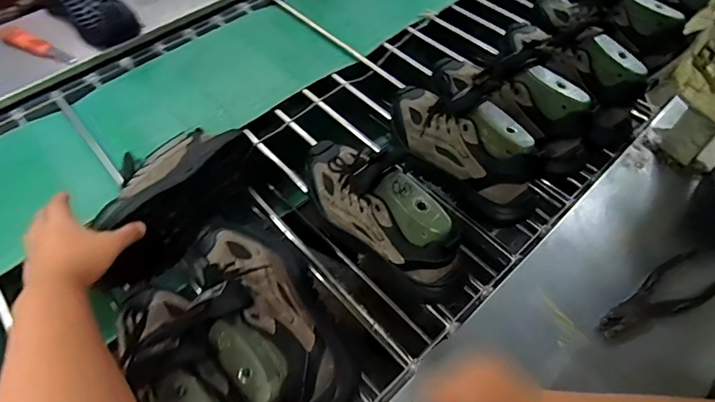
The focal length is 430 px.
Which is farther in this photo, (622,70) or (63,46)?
(63,46)

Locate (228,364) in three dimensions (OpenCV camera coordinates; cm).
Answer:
(-13.1, 16.6, 44.3)

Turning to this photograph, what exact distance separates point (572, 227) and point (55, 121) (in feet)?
3.06

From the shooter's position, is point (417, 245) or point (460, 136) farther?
point (460, 136)

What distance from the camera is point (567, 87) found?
607mm

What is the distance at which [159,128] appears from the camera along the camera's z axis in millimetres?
801

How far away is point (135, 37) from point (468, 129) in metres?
0.73

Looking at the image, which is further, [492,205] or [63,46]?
[63,46]

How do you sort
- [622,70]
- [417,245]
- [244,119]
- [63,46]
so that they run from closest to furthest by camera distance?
[417,245], [622,70], [244,119], [63,46]

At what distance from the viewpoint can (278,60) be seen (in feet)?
2.87

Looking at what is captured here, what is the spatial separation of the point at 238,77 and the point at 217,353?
58.5 cm

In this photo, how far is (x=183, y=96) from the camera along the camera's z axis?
0.84 m

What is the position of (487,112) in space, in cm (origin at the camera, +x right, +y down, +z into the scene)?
(17.6, -12.0, 58.3)

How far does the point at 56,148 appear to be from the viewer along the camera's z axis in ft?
2.69

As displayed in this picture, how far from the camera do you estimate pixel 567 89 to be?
23.85 inches

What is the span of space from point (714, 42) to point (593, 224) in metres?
0.27

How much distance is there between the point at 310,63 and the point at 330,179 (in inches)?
13.90

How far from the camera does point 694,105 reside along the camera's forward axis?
561 millimetres

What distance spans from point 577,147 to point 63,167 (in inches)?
34.82

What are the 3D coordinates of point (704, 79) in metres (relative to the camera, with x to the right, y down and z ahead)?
(0.435, -0.152, 0.533)

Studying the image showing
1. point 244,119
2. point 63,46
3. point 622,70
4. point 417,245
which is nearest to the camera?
point 417,245

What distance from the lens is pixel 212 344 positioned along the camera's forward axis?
0.45m

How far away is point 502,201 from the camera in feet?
2.00
